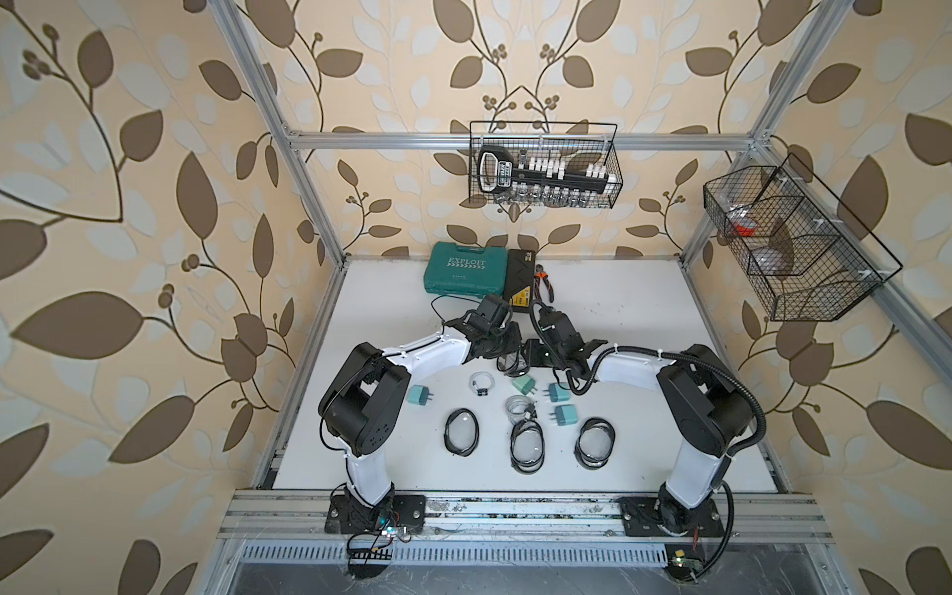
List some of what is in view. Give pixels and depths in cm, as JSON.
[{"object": "orange black pliers", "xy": [540, 274], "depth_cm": 117.3}, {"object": "green plastic tool case", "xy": [451, 267], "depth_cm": 114.2}, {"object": "black pouch", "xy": [592, 448], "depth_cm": 83.4}, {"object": "aluminium front rail", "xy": [527, 514], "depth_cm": 76.9}, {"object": "green charger", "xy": [565, 415], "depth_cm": 87.5}, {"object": "black pouch", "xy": [528, 434], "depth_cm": 86.2}]
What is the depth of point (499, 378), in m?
0.950
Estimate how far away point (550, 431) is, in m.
0.876
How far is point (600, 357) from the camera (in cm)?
65.1
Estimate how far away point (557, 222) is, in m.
1.157
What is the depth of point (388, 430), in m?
0.514
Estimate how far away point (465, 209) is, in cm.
111.2
